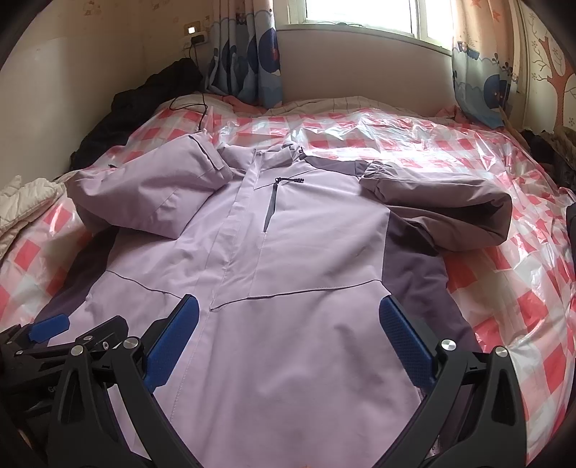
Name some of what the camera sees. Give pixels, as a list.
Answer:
- black cable (192, 105)

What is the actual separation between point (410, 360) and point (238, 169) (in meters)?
0.412

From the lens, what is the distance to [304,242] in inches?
10.52

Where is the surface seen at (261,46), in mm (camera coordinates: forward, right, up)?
(634, -101, 737)

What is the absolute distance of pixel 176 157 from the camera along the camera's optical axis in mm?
297

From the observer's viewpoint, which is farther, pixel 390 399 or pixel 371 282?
pixel 371 282

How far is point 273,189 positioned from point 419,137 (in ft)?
1.768

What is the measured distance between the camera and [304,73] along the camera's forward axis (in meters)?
0.786

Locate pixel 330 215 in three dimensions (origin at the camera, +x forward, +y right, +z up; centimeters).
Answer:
(30.0, 5.8, 2.5)

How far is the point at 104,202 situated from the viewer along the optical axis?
0.759 ft

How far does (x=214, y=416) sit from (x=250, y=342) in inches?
2.80

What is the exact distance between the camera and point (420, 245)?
23.2 centimetres

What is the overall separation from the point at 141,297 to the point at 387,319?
0.239 meters

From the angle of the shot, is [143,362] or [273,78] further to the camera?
[273,78]

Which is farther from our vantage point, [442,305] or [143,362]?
[442,305]

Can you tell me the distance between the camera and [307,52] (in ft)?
2.376

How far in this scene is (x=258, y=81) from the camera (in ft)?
2.476

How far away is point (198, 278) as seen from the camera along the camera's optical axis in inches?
8.81
